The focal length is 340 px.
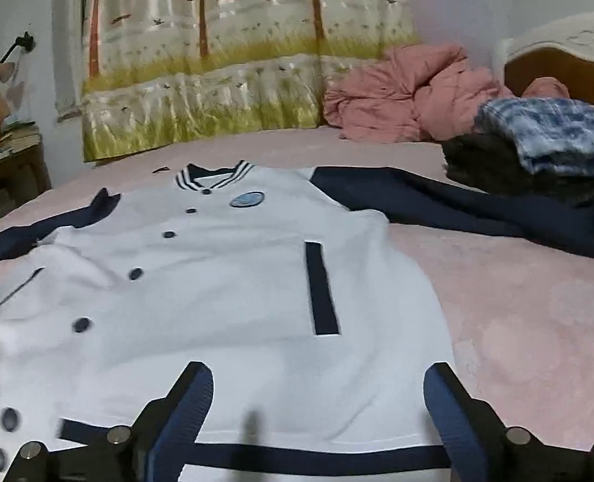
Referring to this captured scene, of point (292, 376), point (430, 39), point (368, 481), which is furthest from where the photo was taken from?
point (430, 39)

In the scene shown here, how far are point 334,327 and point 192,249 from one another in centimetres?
23.2

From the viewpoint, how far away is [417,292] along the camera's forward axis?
230 mm

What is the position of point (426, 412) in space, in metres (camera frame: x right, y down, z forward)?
(0.067, 0.088, 0.150)

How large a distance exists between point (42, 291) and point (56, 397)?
0.752 ft

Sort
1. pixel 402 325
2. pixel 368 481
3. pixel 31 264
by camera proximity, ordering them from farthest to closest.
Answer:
pixel 31 264 → pixel 402 325 → pixel 368 481

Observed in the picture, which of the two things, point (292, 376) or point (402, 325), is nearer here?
point (292, 376)

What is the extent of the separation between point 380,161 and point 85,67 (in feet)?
4.609

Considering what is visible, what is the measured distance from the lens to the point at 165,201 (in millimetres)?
622

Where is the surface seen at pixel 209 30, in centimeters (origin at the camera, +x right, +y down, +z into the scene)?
(-39.8, -94.7, 126.2)

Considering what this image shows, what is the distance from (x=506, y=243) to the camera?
0.332m

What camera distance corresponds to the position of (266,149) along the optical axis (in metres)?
1.021

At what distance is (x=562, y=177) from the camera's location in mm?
363

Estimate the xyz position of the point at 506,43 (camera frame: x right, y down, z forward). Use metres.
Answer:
(0.941, -0.957, 1.152)

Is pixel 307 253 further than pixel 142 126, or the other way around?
pixel 142 126

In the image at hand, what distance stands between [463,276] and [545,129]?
0.993ft

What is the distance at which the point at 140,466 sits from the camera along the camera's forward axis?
0.197ft

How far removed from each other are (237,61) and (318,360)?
1.427m

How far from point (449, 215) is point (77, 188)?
1.088 m

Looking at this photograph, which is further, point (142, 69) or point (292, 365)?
point (142, 69)

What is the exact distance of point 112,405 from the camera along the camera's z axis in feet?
0.523

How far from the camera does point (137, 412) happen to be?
0.512ft

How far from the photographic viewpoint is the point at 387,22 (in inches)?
47.86
